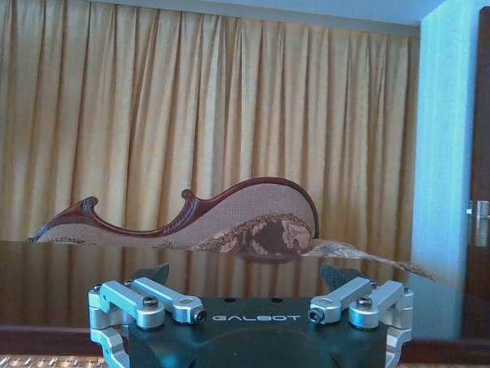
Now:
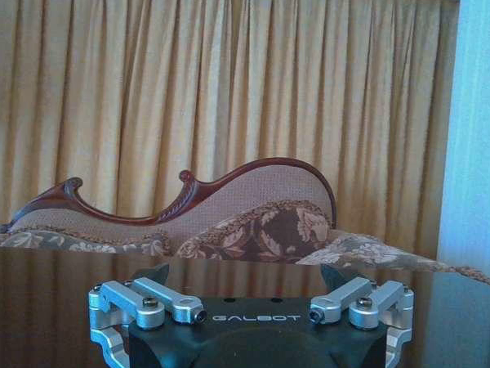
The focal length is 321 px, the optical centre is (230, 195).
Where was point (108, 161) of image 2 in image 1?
[117, 182]
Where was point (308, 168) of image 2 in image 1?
[293, 186]
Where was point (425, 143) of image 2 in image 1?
[400, 161]
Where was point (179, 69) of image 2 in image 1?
[180, 100]
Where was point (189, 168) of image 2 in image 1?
[189, 187]
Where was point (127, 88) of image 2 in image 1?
[135, 117]
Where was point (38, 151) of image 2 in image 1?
[56, 174]
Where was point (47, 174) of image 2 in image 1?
[64, 194]
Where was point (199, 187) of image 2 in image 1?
[199, 204]
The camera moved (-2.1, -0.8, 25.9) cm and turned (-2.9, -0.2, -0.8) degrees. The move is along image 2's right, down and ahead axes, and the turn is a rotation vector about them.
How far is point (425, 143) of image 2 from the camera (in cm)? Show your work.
In image 1: (400, 161)
Lens distortion: small
With the camera's turn undone = (400, 161) rotated by (2.9, 0.2, 0.8) degrees = (403, 147)
Disparity in x = 403 - 425 = -22 px
Pixels from centre = 403 - 230 = 173 px
Depth = (focal length * move right - pixels from centre * move ahead) / disparity = (321 * (-2.1) - 173 * 25.9) / (-22) = (-674.1 - 4480.7) / (-22) = -5154.8 / (-22) = 234.3 cm
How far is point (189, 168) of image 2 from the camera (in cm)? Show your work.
In image 1: (189, 187)
Lens distortion: small
With the camera's turn undone = (189, 187) rotated by (2.9, 0.2, 0.8) degrees = (190, 170)
Disparity in y = 170 - 168 = 2 px, too small to triangulate
Depth by eye ≈ 213.7 cm
